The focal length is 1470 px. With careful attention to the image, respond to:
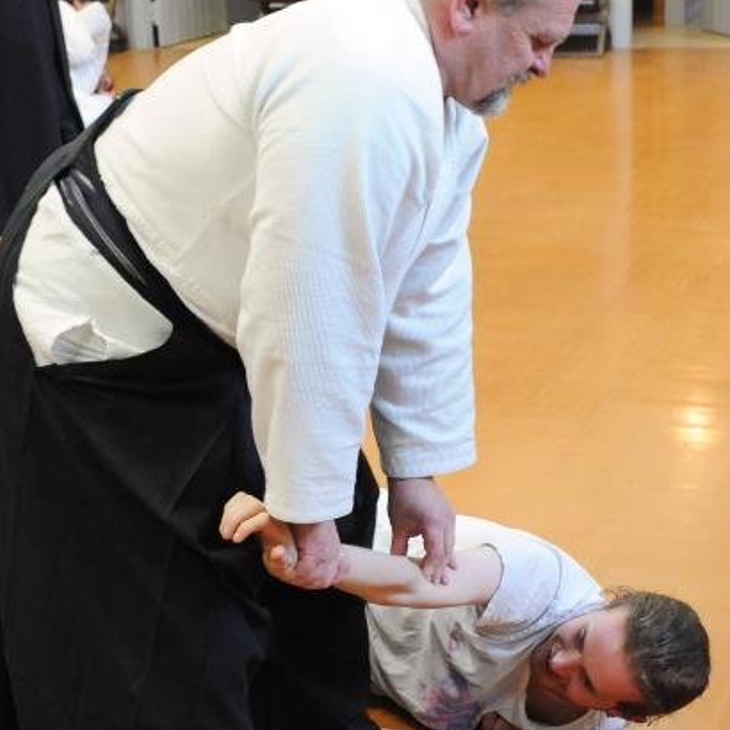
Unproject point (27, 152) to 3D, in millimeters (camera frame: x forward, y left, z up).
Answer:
(4372, 1007, 635)

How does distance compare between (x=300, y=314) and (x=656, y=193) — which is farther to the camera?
(x=656, y=193)

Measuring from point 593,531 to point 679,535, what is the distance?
15cm

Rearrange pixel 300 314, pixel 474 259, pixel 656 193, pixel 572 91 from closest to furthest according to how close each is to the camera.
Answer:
1. pixel 300 314
2. pixel 474 259
3. pixel 656 193
4. pixel 572 91

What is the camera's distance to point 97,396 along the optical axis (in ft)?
5.15

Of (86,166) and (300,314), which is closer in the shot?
(300,314)

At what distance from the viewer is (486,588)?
6.47 ft

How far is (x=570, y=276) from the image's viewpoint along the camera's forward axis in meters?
4.28

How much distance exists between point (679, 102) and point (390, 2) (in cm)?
597

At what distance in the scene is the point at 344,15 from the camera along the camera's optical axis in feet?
4.57

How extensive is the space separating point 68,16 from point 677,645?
190 inches

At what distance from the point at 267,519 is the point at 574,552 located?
1212 mm

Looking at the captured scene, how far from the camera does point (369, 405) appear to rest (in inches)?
61.4

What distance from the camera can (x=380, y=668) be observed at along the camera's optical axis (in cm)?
219

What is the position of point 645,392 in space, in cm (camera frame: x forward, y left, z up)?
(336, -63, -6)

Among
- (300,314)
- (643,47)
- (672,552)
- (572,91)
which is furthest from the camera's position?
(643,47)

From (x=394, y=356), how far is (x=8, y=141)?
9.86 ft

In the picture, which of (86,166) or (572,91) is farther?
(572,91)

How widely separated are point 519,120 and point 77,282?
18.3 feet

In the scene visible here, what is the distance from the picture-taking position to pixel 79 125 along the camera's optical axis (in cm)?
461

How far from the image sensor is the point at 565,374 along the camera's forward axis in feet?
11.4

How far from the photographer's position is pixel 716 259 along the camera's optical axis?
4402 millimetres

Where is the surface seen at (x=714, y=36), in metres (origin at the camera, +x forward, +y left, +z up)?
(9.86, -2.32, 2.18)
